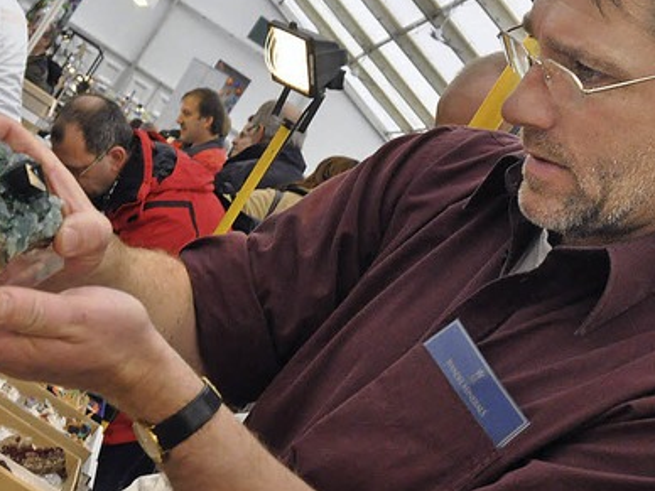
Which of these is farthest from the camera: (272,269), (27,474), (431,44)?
(431,44)

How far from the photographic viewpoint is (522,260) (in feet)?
5.58

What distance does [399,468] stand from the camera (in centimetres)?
150

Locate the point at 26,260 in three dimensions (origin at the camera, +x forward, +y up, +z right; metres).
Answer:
(1.32, -0.02, -0.34)

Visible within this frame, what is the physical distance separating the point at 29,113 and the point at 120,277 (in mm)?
8554

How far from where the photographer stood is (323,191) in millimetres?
1905

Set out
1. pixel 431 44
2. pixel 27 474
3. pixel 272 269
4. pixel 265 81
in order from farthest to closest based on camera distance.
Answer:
pixel 265 81 → pixel 431 44 → pixel 27 474 → pixel 272 269

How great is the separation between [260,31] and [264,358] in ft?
68.1

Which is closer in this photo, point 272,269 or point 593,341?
point 593,341

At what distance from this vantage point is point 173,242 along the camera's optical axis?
13.3ft

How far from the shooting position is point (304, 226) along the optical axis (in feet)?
6.06

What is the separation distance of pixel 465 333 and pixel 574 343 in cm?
14

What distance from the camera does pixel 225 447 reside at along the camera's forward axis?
124cm

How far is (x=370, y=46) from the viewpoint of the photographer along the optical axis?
51.7 ft

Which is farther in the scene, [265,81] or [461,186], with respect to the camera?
[265,81]

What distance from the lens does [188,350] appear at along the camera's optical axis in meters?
1.76

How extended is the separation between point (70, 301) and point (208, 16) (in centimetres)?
2187

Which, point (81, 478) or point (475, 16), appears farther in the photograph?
point (475, 16)

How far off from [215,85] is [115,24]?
8.16 meters

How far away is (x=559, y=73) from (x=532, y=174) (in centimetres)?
14

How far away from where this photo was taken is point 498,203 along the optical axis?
175 cm

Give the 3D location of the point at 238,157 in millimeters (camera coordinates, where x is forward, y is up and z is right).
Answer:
(5887, 439, -443)

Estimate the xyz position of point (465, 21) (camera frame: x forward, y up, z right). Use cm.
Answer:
(1133, 214, 131)
